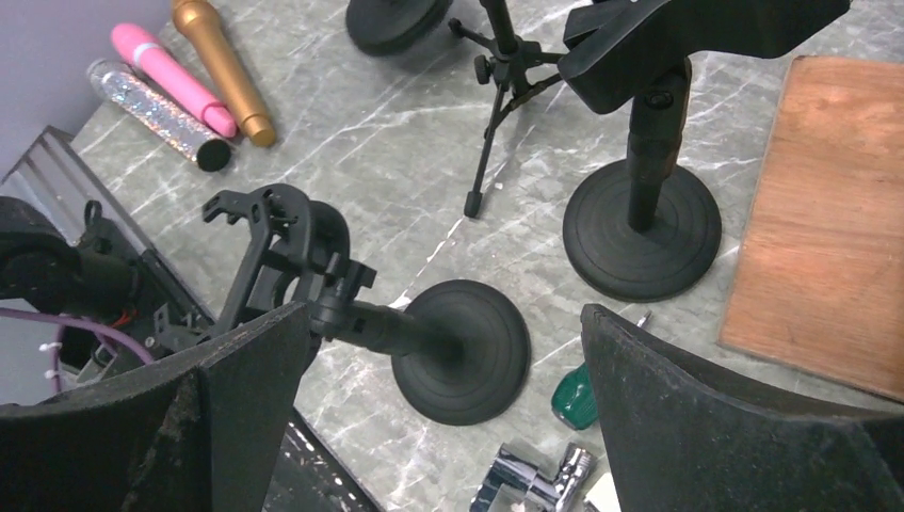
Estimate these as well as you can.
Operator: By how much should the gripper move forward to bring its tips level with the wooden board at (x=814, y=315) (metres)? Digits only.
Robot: 0.075
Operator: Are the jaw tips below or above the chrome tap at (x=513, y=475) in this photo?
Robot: above
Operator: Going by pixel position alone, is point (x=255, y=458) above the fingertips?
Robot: no
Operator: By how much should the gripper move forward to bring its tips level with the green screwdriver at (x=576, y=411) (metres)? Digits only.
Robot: 0.033
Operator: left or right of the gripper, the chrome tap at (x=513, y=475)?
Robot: right
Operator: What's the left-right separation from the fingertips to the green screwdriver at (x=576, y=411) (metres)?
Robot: right 0.080
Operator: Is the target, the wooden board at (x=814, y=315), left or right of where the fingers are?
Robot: right
